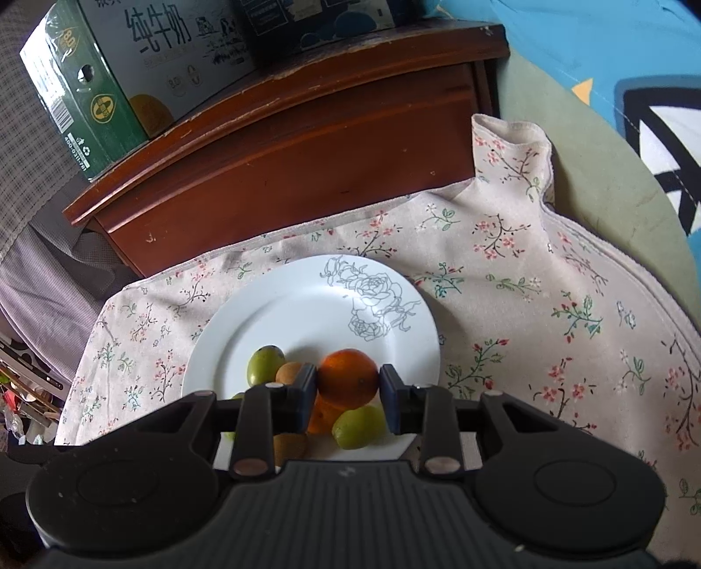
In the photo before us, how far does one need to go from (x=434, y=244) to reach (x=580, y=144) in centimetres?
15.2

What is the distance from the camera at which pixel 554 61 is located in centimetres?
12.5

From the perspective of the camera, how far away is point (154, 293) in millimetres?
374

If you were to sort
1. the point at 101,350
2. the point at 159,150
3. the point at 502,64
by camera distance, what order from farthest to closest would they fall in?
the point at 101,350, the point at 159,150, the point at 502,64

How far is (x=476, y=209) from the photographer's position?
281mm

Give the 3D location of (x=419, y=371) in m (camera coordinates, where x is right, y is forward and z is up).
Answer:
(0.044, 0.195, -0.047)

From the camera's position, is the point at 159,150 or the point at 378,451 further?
the point at 159,150

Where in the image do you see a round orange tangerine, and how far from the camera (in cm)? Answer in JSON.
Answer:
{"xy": [348, 382], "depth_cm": 13.2}

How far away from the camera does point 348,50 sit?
195 millimetres

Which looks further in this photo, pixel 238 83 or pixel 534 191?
pixel 238 83

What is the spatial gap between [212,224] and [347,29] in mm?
314

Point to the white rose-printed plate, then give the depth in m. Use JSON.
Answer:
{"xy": [281, 315], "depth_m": 0.271}

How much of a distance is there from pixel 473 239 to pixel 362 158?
12.2 centimetres

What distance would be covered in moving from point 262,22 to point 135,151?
30.2 cm

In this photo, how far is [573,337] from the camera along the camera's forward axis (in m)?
0.180

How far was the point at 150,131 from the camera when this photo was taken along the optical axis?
227 millimetres

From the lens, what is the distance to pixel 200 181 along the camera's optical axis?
11.09 inches

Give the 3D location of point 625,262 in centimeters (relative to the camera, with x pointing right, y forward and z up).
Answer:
(13.1, 11.2, 1.5)

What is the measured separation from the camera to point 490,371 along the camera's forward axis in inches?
7.43
